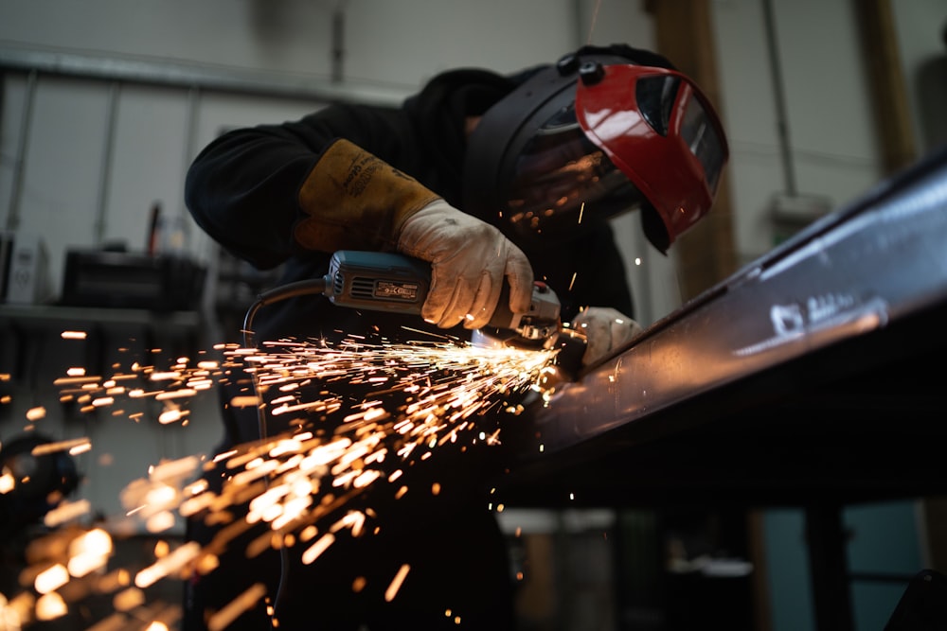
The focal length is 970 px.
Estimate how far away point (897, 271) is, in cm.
54.8
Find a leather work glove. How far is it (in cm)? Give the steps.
Location: (411, 230)
Endpoints: (309, 173), (528, 304)
Apparent size = √((528 − 309)² + (304 − 173)²) = 255 px
Actual size ≈ 24.6 cm
Distance = focal length × actual size ÷ apparent size = 970 × 24.6 ÷ 255 = 93.6 cm
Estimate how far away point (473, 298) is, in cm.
92.5
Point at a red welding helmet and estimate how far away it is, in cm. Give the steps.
Location: (596, 151)
Endpoints: (465, 163), (724, 138)
Apparent size = √((724 − 465)² + (163 − 138)²) = 260 px
Actual size ≈ 28.7 cm
Distance = focal length × actual size ÷ apparent size = 970 × 28.7 ÷ 260 = 107.1 cm
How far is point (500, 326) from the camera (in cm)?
96.2
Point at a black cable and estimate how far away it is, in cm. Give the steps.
Location: (266, 301)
Endpoints: (260, 437), (294, 282)
Apparent size = √((294 − 260)² + (437 − 282)²) = 159 px
Actual size ≈ 15.7 cm
Distance = focal length × actual size ÷ apparent size = 970 × 15.7 ÷ 159 = 95.8 cm
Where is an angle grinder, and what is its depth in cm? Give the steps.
Location: (411, 295)
Endpoints: (263, 292), (584, 338)
Apparent size = √((584 − 263)² + (338 − 292)²) = 324 px
Actual size ≈ 30.9 cm
Distance = focal length × actual size ÷ apparent size = 970 × 30.9 ÷ 324 = 92.5 cm
